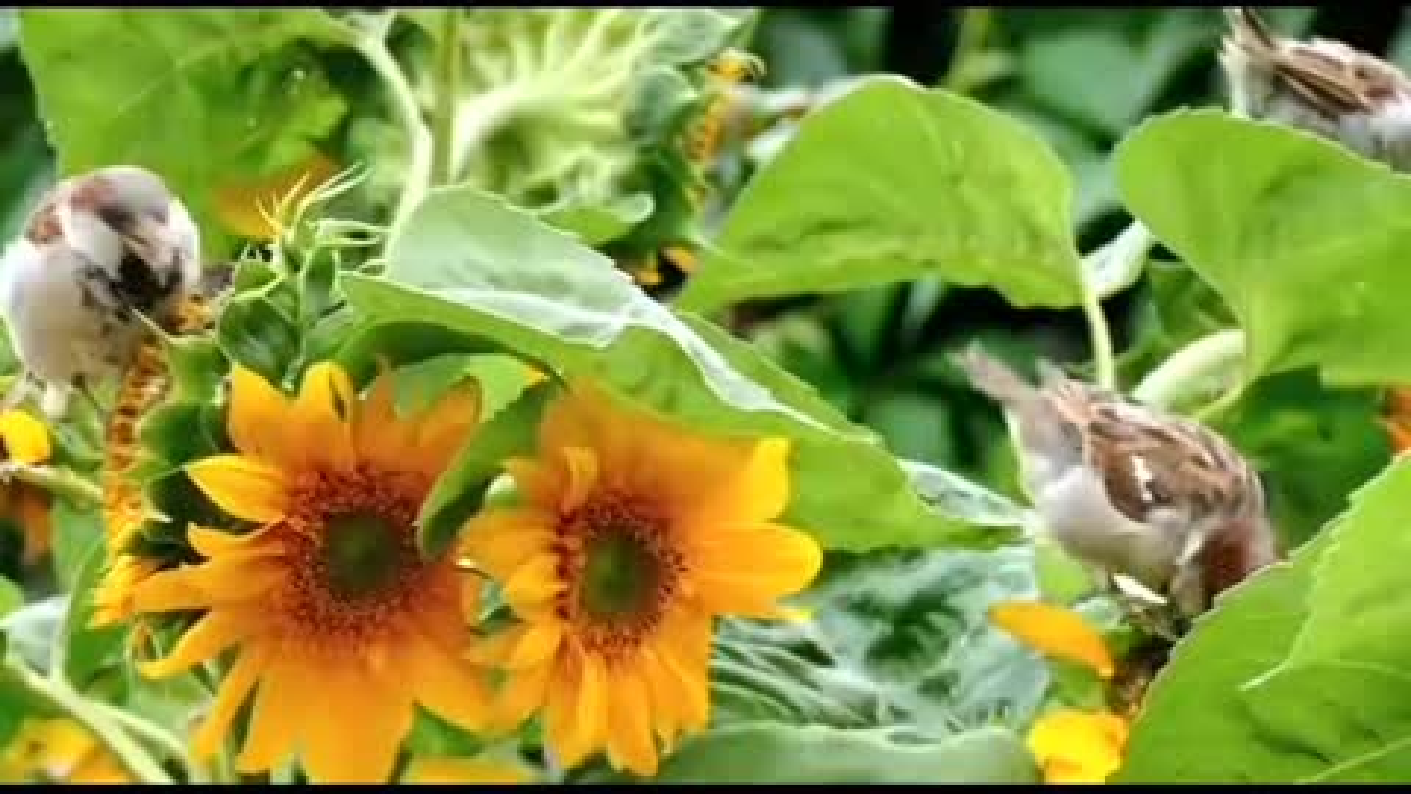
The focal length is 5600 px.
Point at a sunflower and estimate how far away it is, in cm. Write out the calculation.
Location: (324, 580)
Opposite edges: (321, 780), (330, 366)
Size in pixels = sqrt((330 - 321)^2 + (780 - 366)^2) = 414 px
Actual size: about 13.9 cm
Distance = focal length * actual size / size in pixels = 5600 * 13.9 / 414 = 188.0 cm
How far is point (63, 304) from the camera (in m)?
1.903
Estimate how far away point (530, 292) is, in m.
1.802
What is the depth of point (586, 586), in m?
1.890
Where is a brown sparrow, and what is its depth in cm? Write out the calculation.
Location: (1133, 486)
Opposite edges: (956, 357), (1253, 571)
Size in pixels = sqrt((1253 - 956)^2 + (571 - 357)^2) = 366 px
Actual size: about 12.5 cm
Distance = focal length * actual size / size in pixels = 5600 * 12.5 / 366 = 191.3 cm
